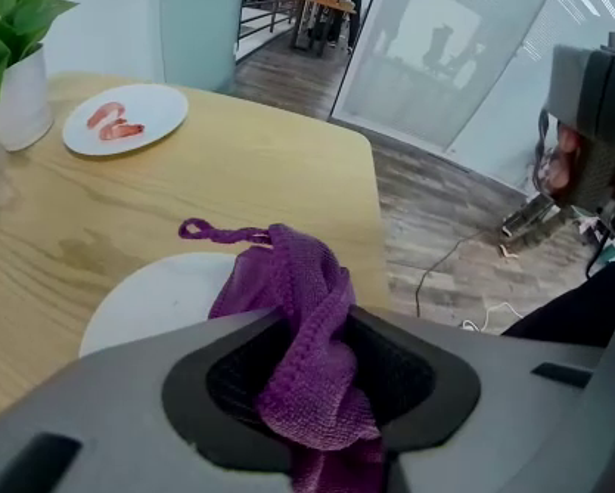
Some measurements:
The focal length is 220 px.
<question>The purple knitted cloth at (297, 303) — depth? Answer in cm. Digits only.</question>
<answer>10.4</answer>
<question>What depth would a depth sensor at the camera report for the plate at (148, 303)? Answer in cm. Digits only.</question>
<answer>12.8</answer>
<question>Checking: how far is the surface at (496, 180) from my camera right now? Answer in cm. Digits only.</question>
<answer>188.6</answer>
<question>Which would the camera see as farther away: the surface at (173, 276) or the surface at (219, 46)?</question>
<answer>surface at (219, 46)</answer>
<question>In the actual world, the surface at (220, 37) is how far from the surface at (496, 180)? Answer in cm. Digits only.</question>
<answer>286.3</answer>
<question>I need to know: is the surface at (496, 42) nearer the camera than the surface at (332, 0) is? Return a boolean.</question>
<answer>true</answer>
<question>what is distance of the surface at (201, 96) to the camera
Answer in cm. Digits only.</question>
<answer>24.9</answer>
